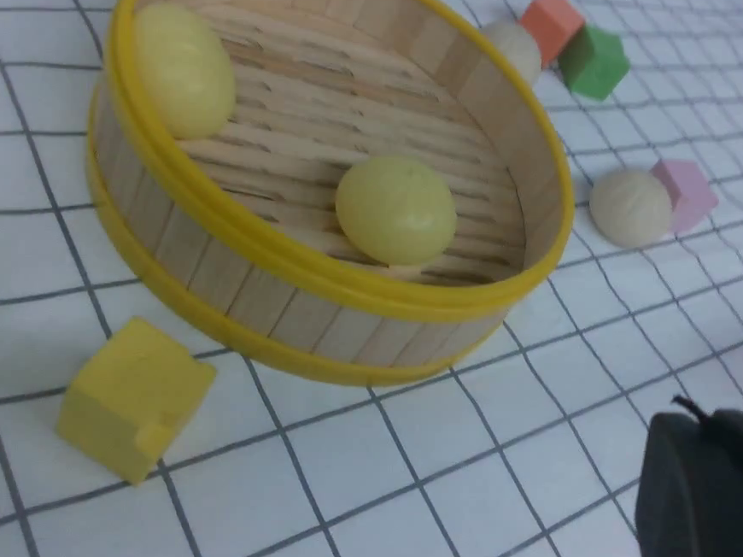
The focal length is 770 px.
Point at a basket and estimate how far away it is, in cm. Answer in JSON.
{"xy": [231, 277], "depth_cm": 28.6}
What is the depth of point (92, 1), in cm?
38.5
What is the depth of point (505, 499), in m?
0.34
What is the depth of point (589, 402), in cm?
40.2
